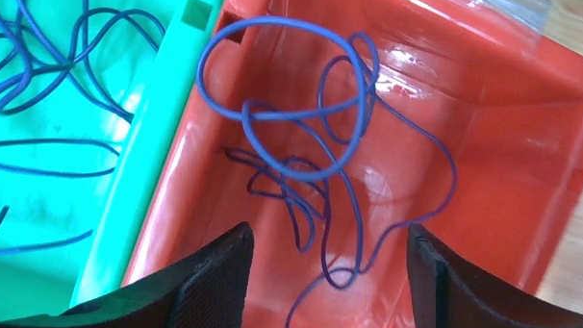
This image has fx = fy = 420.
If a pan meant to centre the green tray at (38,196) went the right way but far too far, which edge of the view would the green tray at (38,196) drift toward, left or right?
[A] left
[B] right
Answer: B
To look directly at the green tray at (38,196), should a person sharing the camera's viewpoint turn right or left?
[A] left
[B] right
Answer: A
